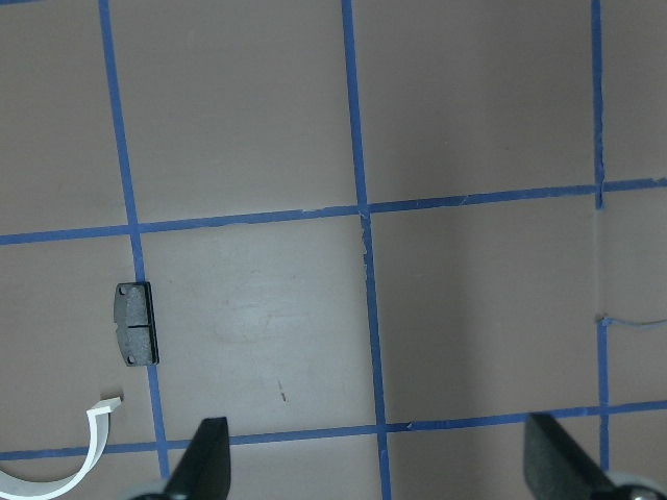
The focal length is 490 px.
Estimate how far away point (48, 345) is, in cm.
52.3
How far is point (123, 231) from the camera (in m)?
0.50
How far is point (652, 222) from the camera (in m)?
0.50
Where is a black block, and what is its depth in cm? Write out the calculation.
Pixel: (137, 324)
Edge pixels: (130, 283), (139, 366)
Span in pixels = sqrt((139 - 130)^2 + (366 - 283)^2) = 83 px
Real span: about 9.0 cm
Distance from the camera = focal length * real span / span in pixels = 490 * 9.0 / 83 = 53.1 cm
